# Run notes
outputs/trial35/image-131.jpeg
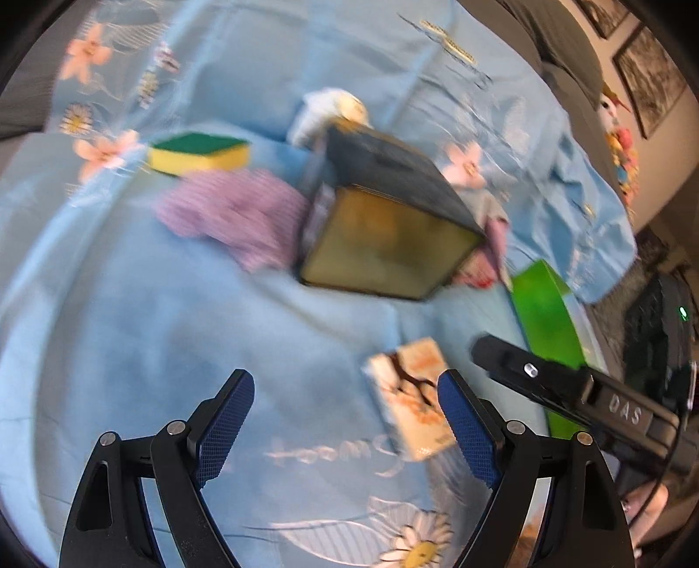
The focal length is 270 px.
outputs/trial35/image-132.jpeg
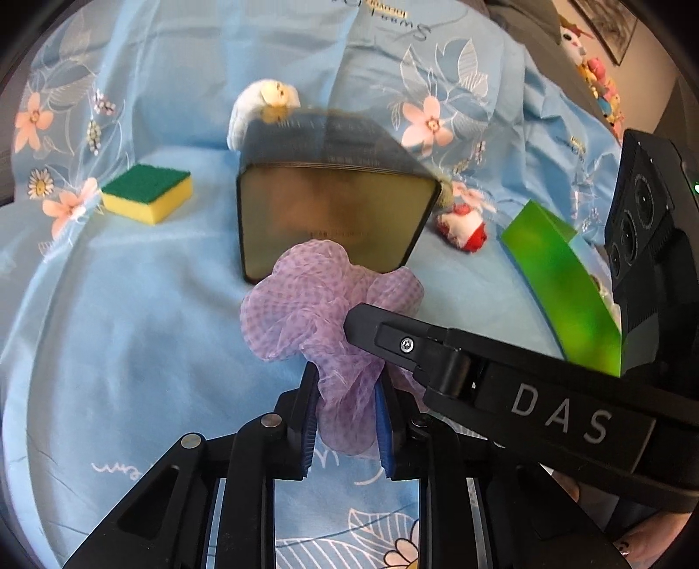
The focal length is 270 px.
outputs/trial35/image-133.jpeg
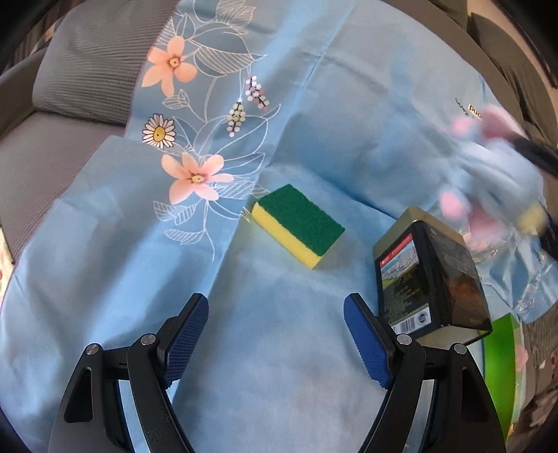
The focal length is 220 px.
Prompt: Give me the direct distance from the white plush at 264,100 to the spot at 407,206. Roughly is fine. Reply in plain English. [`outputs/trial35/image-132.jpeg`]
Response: The distance is about 17 cm.

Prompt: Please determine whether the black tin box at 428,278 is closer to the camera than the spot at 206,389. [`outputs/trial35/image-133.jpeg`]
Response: No

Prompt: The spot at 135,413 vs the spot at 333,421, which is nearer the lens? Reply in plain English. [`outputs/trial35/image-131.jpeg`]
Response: The closer one is the spot at 135,413.

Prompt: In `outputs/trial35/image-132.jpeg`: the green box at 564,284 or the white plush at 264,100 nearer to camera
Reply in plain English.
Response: The white plush is in front.

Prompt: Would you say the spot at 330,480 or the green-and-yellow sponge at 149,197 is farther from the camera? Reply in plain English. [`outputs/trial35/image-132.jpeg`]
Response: The more distant is the green-and-yellow sponge at 149,197.

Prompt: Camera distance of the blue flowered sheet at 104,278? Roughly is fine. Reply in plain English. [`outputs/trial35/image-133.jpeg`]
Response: Somewhere near 15 cm.

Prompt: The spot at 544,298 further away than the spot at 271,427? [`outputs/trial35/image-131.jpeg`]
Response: Yes

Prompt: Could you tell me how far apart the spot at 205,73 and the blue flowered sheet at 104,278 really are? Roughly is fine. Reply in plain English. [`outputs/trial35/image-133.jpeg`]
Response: roughly 28 cm

